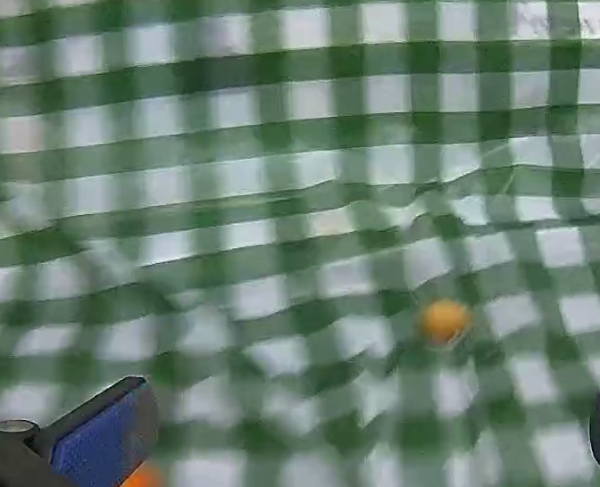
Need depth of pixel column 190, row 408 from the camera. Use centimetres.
Estimated at 37.5 centimetres.
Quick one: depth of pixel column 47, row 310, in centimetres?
45.5 centimetres or so.
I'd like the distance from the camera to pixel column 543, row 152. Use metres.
Estimated at 0.519 metres.
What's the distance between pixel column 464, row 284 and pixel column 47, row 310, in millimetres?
I get 291 millimetres.
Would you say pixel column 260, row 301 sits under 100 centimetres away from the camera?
yep
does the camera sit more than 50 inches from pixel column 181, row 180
nope
